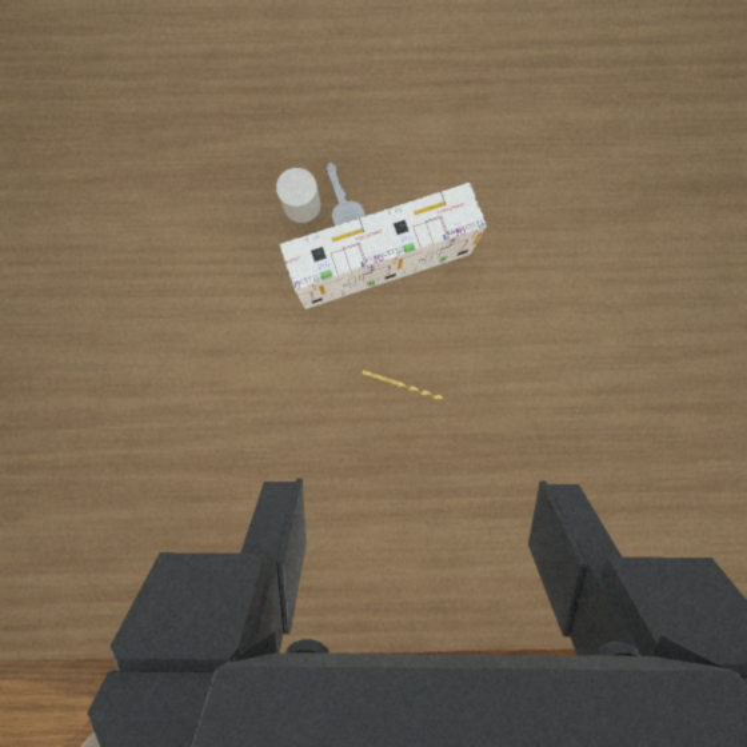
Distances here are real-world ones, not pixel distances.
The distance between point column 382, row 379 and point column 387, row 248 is 3.7 in.
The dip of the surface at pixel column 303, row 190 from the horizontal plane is 0 deg.
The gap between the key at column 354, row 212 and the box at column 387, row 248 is 0.5 in.
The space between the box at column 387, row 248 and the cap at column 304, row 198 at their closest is 1.2 in.
